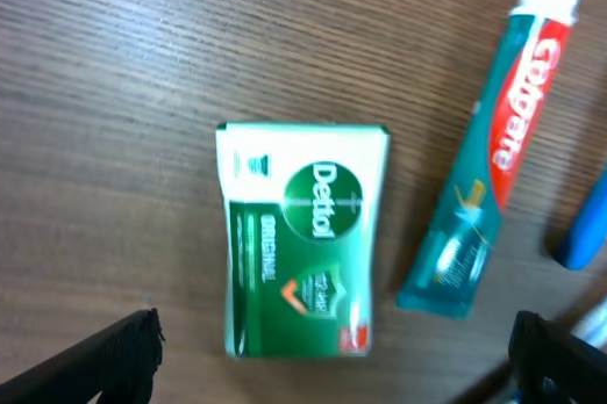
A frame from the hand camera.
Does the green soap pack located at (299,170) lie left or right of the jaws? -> left
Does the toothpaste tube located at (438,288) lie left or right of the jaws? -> right
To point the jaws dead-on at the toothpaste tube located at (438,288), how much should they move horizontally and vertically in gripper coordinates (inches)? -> 1.7 in to the right, 1.3 in down
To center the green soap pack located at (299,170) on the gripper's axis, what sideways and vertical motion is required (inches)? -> 0.5 in to the left, 1.0 in up
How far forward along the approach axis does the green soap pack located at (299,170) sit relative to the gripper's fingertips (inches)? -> ~1.8 in
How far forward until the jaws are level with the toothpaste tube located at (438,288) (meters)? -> ~0.056 m
